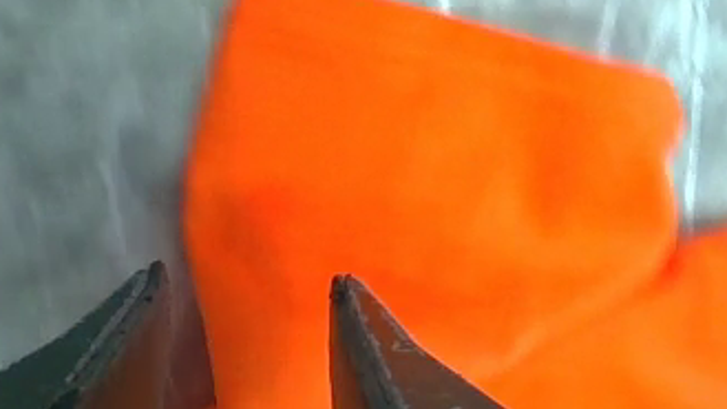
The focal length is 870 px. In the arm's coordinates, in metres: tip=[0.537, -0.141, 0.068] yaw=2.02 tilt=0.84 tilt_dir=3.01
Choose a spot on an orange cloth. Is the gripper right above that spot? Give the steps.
Orange cloth: pixel (469, 166)
Going straight down, the gripper lands at: (138, 228)
Offset right in the image ≈ 0.090 m
Offset up in the image ≈ 0.008 m
Image right, in the arm's axes = (cos(yaw), sin(yaw)) = (cos(2.02), sin(2.02)) = (-0.434, 0.901)
Image up, in the arm's axes = (-sin(yaw), cos(yaw)) = (-0.901, -0.434)
Move = offset right × image right + offset up × image up = 0.090 × (-0.434, 0.901) + 0.008 × (-0.901, -0.434) = (-0.046, 0.078) m
Target = tip + move = (0.537, -0.141) + (-0.046, 0.078) = (0.491, -0.063) m
Length of the move = √((-0.046)² + 0.078²) = 0.091 m
Lined up (within 0.02 m)? 0.091 ≥ 0.02, so no
